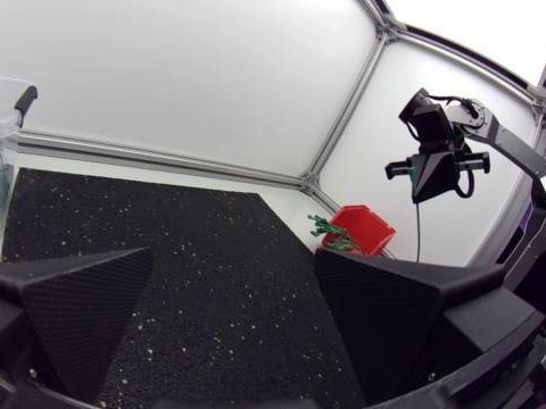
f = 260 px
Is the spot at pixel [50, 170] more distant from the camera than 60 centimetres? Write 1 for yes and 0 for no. 0
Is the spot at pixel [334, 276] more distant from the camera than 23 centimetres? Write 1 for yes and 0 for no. 0
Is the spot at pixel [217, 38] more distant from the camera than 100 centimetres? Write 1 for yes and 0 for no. 0
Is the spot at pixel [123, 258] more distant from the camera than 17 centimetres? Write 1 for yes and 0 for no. 0
